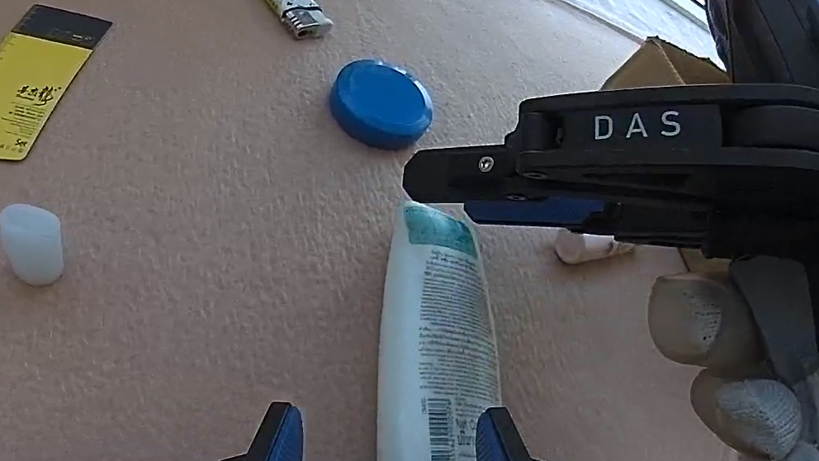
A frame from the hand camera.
how far is it the white tube near (438, 377) to the small white cap near (30, 231)
A) 19.7 cm
B) 13.7 cm

B

Between the blue lid near (379, 105) and the small white cap near (30, 231), what's closest to the camera?
A) the small white cap
B) the blue lid

A

Planning a pinch grasp: is the blue lid near (379, 105) narrower than the 3 cm finger gap?
A) Yes
B) No

B

Give me the range from the camera to the white tube near (438, 377).
A) 65.4 cm
B) 8.0 cm
C) 16.1 cm
D) 32.5 cm

C

